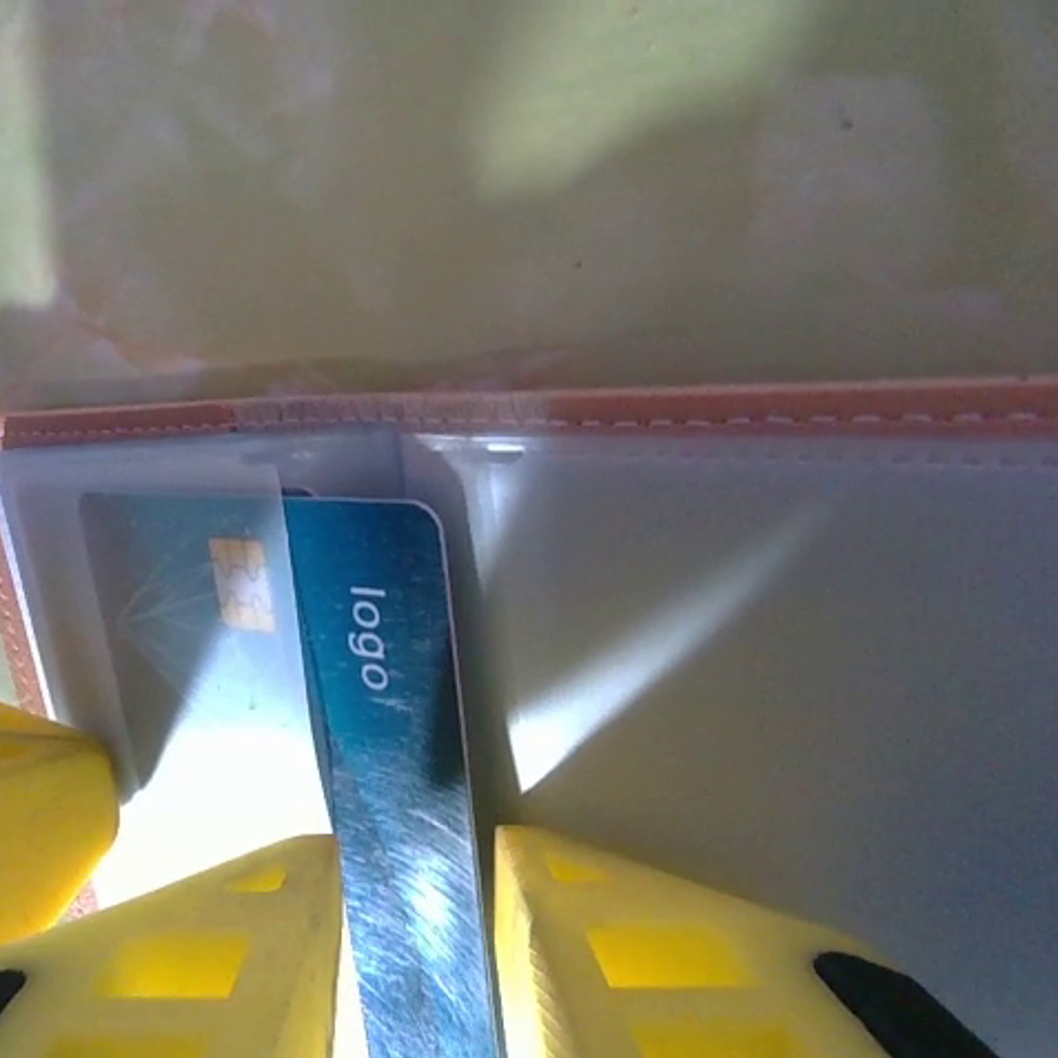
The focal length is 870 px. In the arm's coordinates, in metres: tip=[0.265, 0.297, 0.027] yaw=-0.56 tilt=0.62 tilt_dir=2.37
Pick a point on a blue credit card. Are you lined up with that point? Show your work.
Blue credit card: at (384, 713)
Where the gripper would land if it went straight down: (453, 835)
Offset right in the image ≈ -0.008 m
Offset up in the image ≈ 0.014 m
Image right, in the arm's axes = (cos(yaw), sin(yaw)) = (cos(-0.56), sin(-0.56)) = (0.847, -0.531)
Image up, in the arm's axes = (-sin(yaw), cos(yaw)) = (0.531, 0.847)
Move = offset right × image right + offset up × image up = -0.008 × (0.847, -0.531) + 0.014 × (0.531, 0.847) = (0.001, 0.016) m
Target = tip + move = (0.265, 0.297) + (0.001, 0.016) = (0.266, 0.313) m
Distance to move = √(0.001² + 0.016²) = 0.016 m
Lined up (within 0.02 m)? 0.016 < 0.02, so yes
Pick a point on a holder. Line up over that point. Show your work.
Holder: at (792, 407)
Where the gripper would land if it went straight down: (453, 835)
Offset right in the image ≈ 0.030 m
Offset up in the image ≈ 0.050 m
Image right, in the arm's axes = (cos(yaw), sin(yaw)) = (cos(-0.56), sin(-0.56)) = (0.847, -0.531)
Image up, in the arm's axes = (-sin(yaw), cos(yaw)) = (0.531, 0.847)
Move = offset right × image right + offset up × image up = 0.030 × (0.847, -0.531) + 0.050 × (0.531, 0.847) = (0.052, 0.026) m
Target = tip + move = (0.265, 0.297) + (0.052, 0.026) = (0.317, 0.323) m
Distance to move = √(0.052² + 0.026²) = 0.058 m
Already lined up (within 0.02 m)? 0.058 ≥ 0.02, so no
